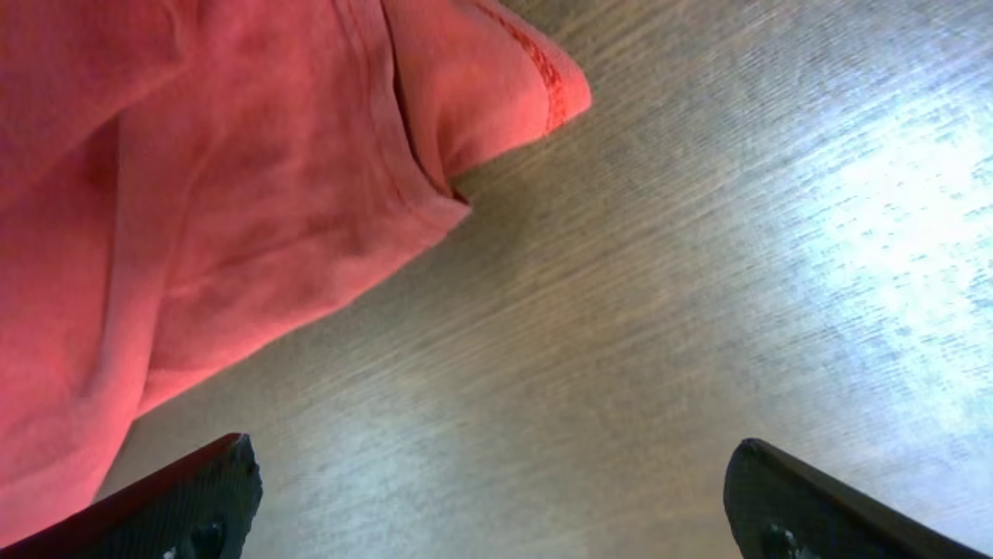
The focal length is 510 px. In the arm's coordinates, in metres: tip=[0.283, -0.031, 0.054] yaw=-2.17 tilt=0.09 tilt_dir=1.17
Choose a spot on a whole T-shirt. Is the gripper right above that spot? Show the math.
Whole T-shirt: pixel (239, 134)
Where the gripper would land: (512, 302)
Error right in the picture ≈ -0.073 m
Error up in the picture ≈ 0.050 m
Picture right, in the arm's axes = (cos(yaw), sin(yaw)) = (cos(-2.17), sin(-2.17)) = (-0.564, -0.826)
Picture up, in the arm's axes = (-sin(yaw), cos(yaw)) = (0.826, -0.564)
Move = error right × picture right + error up × picture up = -0.073 × (-0.564, -0.826) + 0.050 × (0.826, -0.564) = (0.082, 0.032) m
Target = tip + move = (0.283, -0.031) + (0.082, 0.032) = (0.365, 0.001) m
Length of the move = √(0.082² + 0.032²) = 0.088 m
Lined up (within 0.02 m)? 0.088 ≥ 0.02, so no
